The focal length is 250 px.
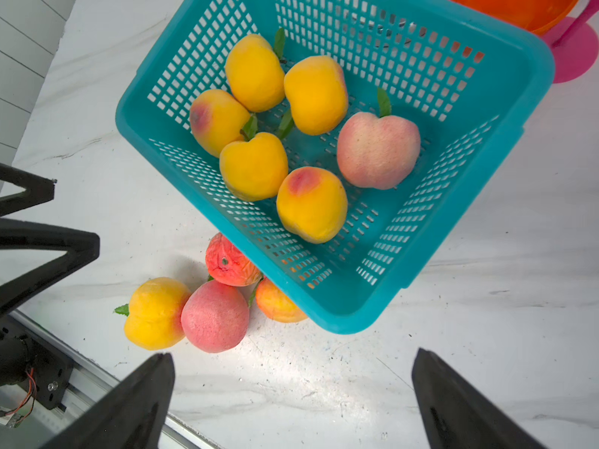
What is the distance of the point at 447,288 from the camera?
0.277m

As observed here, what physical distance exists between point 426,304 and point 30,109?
2.670 feet

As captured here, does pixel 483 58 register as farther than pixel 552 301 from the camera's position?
No

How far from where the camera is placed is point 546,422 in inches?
9.48

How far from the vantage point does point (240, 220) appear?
0.249 metres

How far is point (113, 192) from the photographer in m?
0.406

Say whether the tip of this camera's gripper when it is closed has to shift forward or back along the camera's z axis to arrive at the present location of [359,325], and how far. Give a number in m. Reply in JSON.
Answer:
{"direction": "forward", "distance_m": 0.097}

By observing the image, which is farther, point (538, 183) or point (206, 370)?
point (206, 370)

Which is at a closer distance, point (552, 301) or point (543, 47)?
point (543, 47)

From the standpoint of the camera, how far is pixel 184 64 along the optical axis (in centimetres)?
30.4

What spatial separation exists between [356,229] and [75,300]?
444 mm

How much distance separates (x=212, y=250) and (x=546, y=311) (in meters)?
0.344

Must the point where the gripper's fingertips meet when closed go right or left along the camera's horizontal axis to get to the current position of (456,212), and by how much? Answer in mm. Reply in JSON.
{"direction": "right", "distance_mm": 118}

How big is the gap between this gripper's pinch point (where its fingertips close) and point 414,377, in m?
0.047

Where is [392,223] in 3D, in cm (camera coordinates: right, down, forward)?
(10.1, -0.1, 27.6)

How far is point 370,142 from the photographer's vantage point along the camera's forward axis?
0.793ft

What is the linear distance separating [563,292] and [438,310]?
0.115m

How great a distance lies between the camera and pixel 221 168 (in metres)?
0.283

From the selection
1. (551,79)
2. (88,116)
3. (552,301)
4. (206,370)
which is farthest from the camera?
(88,116)

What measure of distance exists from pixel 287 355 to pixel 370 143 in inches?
9.55

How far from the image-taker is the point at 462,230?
0.925 ft

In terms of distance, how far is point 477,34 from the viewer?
203 mm

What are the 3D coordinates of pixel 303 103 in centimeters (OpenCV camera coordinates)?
(0.4, -12.2, 27.2)

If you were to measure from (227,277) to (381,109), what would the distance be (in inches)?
8.82

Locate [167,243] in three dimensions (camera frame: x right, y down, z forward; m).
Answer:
(-0.196, 0.026, 0.367)

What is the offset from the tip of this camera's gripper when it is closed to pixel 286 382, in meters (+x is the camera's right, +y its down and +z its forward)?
(-0.014, 0.125, 0.203)

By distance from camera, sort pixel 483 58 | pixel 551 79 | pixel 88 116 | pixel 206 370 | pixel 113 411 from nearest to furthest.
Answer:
pixel 113 411, pixel 551 79, pixel 483 58, pixel 206 370, pixel 88 116
